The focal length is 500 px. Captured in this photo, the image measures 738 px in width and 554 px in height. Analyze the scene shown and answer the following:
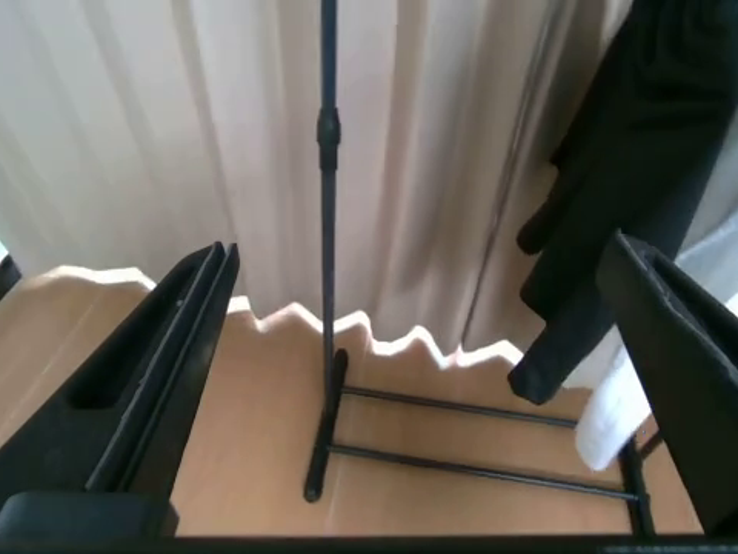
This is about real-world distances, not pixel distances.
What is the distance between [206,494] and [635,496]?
0.954 m

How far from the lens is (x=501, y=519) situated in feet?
3.655

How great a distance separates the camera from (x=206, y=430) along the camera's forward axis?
4.048 feet

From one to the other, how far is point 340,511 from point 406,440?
0.781 ft

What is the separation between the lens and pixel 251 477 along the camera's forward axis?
115.5cm

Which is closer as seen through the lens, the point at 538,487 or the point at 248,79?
the point at 248,79

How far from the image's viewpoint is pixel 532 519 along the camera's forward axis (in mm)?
1118

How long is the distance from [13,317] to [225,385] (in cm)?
60.7

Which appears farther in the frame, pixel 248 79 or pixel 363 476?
pixel 363 476

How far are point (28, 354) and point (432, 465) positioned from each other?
105.3 cm

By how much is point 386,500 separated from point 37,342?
0.979 m

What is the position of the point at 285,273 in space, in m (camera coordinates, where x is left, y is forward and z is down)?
(0.194, 1.174, -0.010)

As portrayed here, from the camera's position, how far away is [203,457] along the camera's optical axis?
1.182 meters

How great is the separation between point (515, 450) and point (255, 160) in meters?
0.917

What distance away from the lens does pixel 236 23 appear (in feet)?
2.484

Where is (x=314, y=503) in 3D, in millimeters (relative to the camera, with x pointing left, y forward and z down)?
(122, 1120, 508)

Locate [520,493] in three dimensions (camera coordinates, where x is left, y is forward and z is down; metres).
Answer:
(-0.354, 1.157, 0.505)

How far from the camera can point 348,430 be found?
1.266 m

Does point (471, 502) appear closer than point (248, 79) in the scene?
No

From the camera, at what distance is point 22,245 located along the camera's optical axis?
4.075 feet

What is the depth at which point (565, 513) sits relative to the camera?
1127 mm
